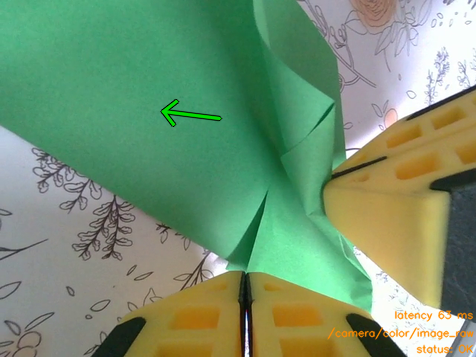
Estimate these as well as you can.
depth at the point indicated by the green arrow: 9 cm
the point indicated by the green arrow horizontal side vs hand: left
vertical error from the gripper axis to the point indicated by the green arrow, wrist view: 5 cm up
